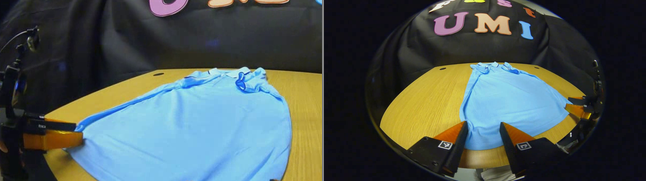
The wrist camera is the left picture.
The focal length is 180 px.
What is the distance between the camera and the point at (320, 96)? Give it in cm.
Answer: 27.2 cm
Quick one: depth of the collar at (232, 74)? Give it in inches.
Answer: 22.8 in
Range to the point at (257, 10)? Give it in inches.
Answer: 22.8 in
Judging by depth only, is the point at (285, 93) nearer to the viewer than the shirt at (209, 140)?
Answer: no
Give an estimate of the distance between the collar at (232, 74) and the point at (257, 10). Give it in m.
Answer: 0.357 m
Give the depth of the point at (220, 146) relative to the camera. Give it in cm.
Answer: 21.4 cm
